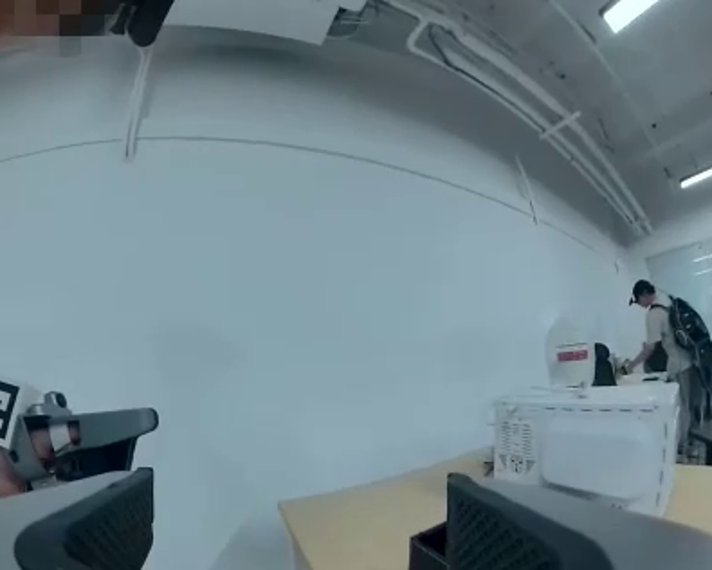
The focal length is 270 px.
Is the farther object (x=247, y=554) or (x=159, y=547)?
(x=247, y=554)

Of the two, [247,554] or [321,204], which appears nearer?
[247,554]

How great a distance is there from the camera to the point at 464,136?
203.2 cm

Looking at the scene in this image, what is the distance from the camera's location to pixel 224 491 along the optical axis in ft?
2.126

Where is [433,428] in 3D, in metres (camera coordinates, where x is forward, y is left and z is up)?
(1.115, -0.368, -0.613)

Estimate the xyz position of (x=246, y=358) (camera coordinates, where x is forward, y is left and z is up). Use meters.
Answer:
(0.832, 0.363, -0.239)

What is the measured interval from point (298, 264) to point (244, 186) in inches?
15.42

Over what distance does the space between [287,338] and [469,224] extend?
1.276 metres

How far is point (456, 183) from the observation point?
5.590 feet

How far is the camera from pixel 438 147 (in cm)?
179.3

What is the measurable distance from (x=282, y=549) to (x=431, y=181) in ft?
6.219

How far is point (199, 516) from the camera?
0.576 meters

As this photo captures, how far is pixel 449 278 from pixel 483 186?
2.878 feet

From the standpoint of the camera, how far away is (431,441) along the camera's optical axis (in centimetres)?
109.2

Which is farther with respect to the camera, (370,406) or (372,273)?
(372,273)

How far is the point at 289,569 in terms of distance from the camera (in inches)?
25.05

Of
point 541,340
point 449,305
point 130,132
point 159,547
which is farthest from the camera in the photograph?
point 541,340

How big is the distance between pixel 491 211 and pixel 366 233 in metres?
1.052

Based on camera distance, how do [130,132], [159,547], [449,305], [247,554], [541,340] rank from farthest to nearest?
[541,340] > [449,305] > [130,132] > [247,554] > [159,547]

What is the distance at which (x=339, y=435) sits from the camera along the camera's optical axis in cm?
90.4

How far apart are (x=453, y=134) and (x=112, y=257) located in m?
2.205

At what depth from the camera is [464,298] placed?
1425 millimetres

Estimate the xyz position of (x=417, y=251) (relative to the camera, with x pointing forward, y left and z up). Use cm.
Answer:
(135.5, -29.4, 16.2)
